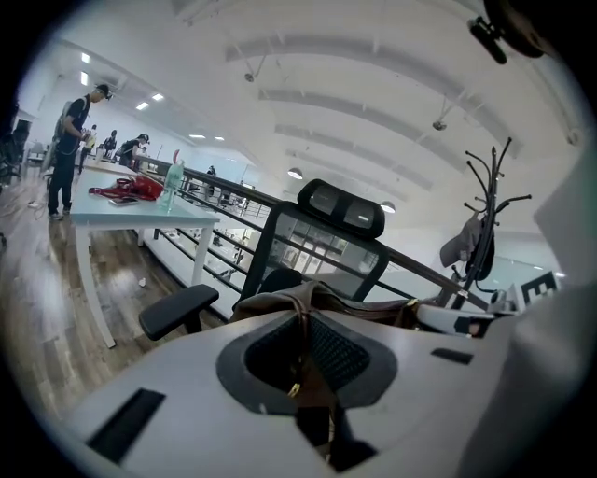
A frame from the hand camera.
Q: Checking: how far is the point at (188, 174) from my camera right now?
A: 1.03 meters
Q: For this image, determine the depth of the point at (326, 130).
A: 3.31 meters
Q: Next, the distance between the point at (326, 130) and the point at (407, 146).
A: 2.16 meters
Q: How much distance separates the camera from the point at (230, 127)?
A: 2.75 meters
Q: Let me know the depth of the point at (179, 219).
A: 0.58 meters
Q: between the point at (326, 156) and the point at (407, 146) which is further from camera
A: the point at (326, 156)
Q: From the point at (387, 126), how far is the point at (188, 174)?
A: 3.70 meters
